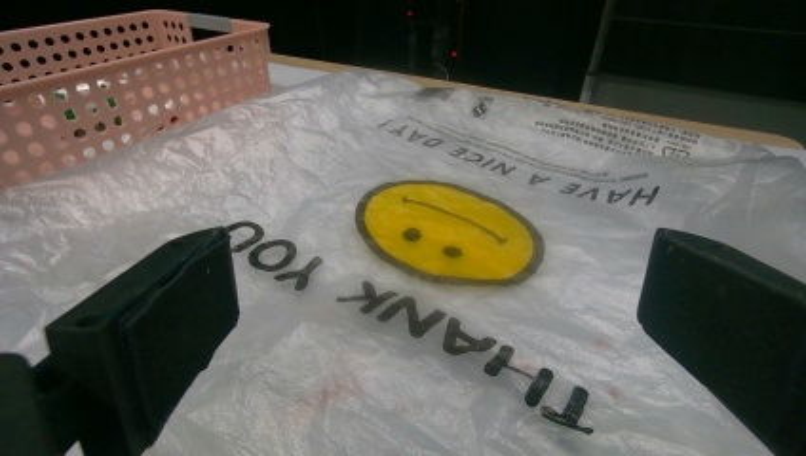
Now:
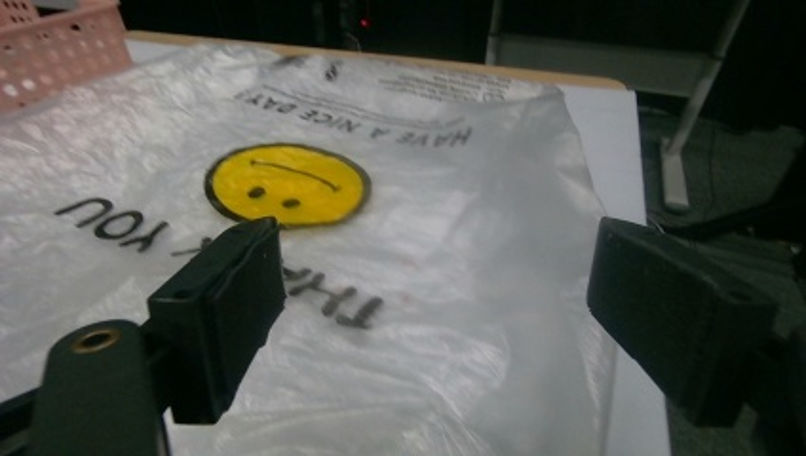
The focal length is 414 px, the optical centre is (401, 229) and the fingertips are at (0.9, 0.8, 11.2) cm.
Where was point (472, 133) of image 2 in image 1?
[660, 193]
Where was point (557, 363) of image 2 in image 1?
out of view
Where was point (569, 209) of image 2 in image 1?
out of view
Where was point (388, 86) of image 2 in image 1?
[546, 129]
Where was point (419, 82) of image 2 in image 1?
[583, 128]
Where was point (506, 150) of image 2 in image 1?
[717, 218]
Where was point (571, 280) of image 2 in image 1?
out of view
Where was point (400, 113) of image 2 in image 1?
[560, 159]
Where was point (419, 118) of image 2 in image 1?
[583, 168]
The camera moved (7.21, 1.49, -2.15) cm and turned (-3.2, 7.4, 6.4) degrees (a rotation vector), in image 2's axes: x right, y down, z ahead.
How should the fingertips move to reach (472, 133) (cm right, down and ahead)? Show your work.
Match in image 1: (660, 193)
Lens distortion: small
With the camera's turn undone = (660, 193) rotated by (3.2, -7.4, -6.4) degrees = (586, 149)
Parallax in x = 586 - 472 = 114 px
Pixels from centre = 586 - 401 = 185 px
Depth = (focal length × move right - pixels from centre × move ahead) / parallax = (414 × 7.21 - 185 × (-2.15)) / 114 = (2984.94 - (-397.75)) / 114 = 3382.69 / 114 = 29.7 cm
Right of the camera = (x - centre x) × depth / focal length = (472 - 401) × 29.7 / 414 = 5.1 cm
Down from the camera = (y - centre y) × depth / focal length = (133 - 229) × 29.7 / 414 = -6.9 cm
Offset = (right, down, depth) - fingertips = (5.1, -6.9, 29.7) - (0.9, 0.8, 11.2) = (4.2, -7.7, 18.5) cm
Is that point where the fingertips would close? no
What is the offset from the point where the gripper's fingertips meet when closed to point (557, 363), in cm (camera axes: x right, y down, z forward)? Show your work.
Match in image 1: out of view, so can't triangulate
Depth ≈ 17.1 cm
Right of the camera = (x - centre x) × depth / focal length = (557 - 401) × 17.1 / 414 = 6.4 cm
Down from the camera = (y - centre y) × depth / focal length = (363 - 229) × 17.1 / 414 = 5.5 cm
Offset = (right, down, depth) - fingertips = (6.4, 5.5, 17.1) - (0.9, 0.8, 11.2) = (5.5, 4.7, 5.9) cm
Is that point where the fingertips would close? no
